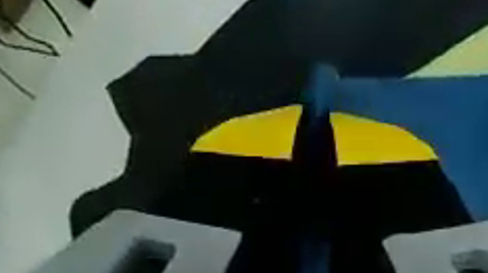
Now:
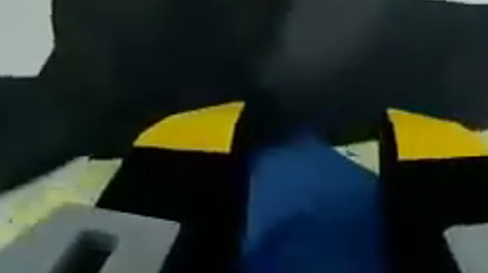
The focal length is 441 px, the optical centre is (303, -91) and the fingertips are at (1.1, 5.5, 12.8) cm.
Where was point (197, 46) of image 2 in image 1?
[236, 85]
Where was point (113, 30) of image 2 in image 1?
[173, 102]
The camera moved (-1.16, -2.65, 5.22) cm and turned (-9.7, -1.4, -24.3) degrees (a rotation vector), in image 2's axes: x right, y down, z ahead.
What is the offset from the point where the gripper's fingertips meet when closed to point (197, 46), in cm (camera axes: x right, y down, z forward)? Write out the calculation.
In image 1: (236, 85)
Lens distortion: significant, but it mostly cancels in the depth
With the camera's turn undone = (236, 85) rotated by (9.7, 1.4, 24.3) degrees = (201, -33)
Disparity in y = -33 − 46 = -79 px
Pixels from centre = -33 − (-91) = 58 px
Depth = (focal length × move down − pixels from centre × move ahead) ÷ disparity = (441 × (-2.65) − 58 × 5.22) ÷ (-79) = (-1168.65 − 302.76) ÷ (-79) = -1471.41 ÷ (-79) = 18.6 cm
Right of the camera ≈ -4.7 cm
Down from the camera ≈ 6.1 cm
Offset = (right, down, depth) − fingertips = (-4.7, 6.1, 18.6) − (1.1, 5.5, 12.8) = (-5.8, 0.6, 5.8) cm
If I closed now, would that point be between the fingertips? no
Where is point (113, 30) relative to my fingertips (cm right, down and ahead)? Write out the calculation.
In image 1: (173, 102)
Lens distortion: significant, but it mostly cancels in the depth
With the camera's turn undone = (173, 102) rotated by (9.7, 1.4, 24.3) degrees = (141, -44)
Disparity in y = -44 − 30 = -74 px
Pixels from centre = -44 − (-91) = 47 px
Depth = (focal length × move down − pixels from centre × move ahead) ÷ disparity = (441 × (-2.65) − 47 × 5.22) ÷ (-74) = (-1168.65 − 245.34) ÷ (-74) = -1413.99 ÷ (-74) = 19.1 cm
Right of the camera ≈ -9.1 cm
Down from the camera ≈ 5.8 cm
Offset = (right, down, depth) − fingertips = (-9.1, 5.8, 19.1) − (1.1, 5.5, 12.8) = (-10.2, 0.3, 6.3) cm
If I closed now, would that point be between the fingertips? no
